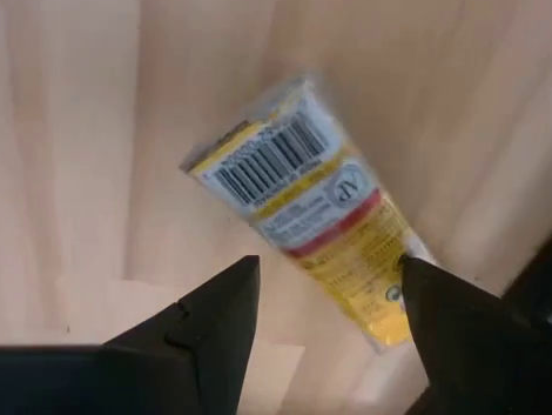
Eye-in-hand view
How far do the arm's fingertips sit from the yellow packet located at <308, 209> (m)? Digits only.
0.026
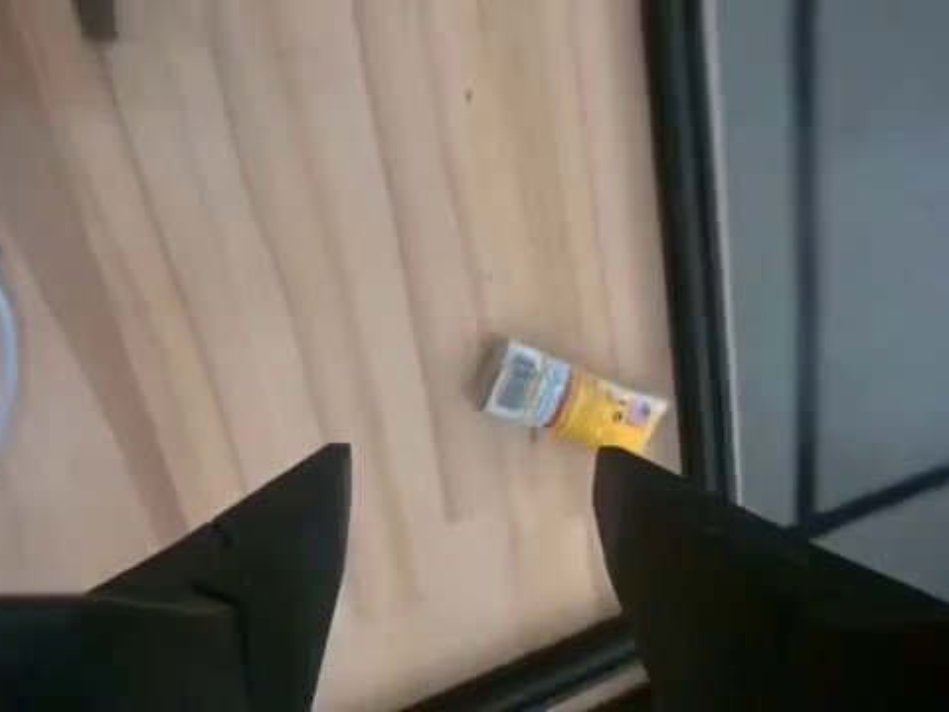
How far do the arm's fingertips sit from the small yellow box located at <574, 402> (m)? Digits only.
0.197
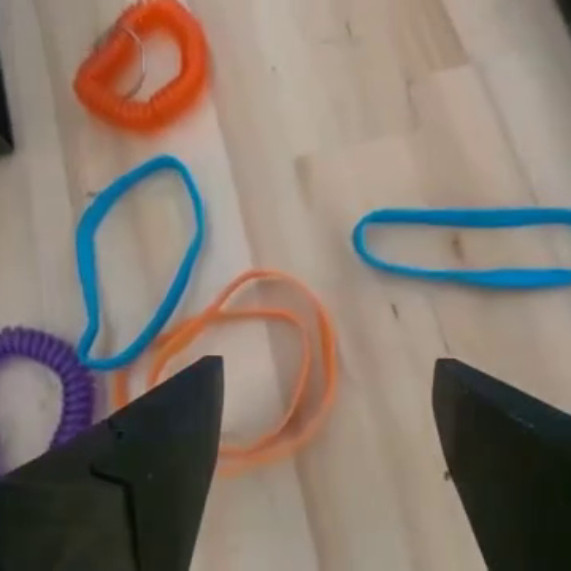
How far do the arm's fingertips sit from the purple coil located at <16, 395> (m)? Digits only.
0.112
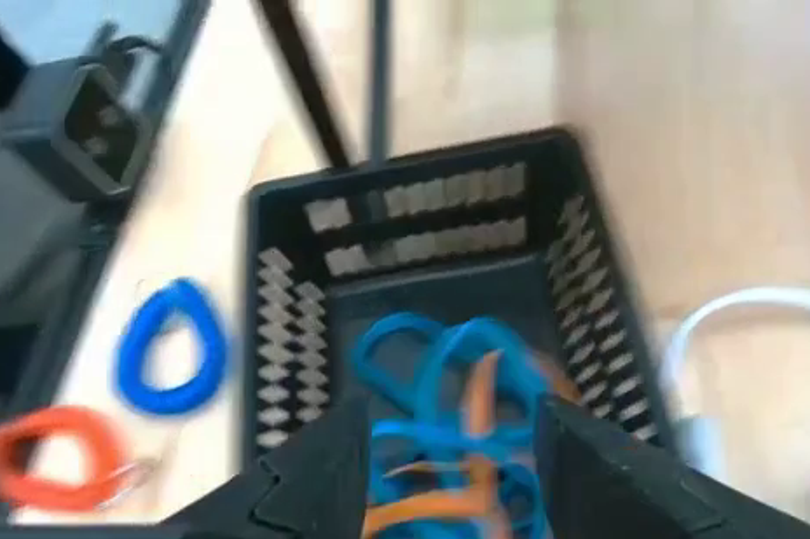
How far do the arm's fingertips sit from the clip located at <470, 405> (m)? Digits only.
0.070
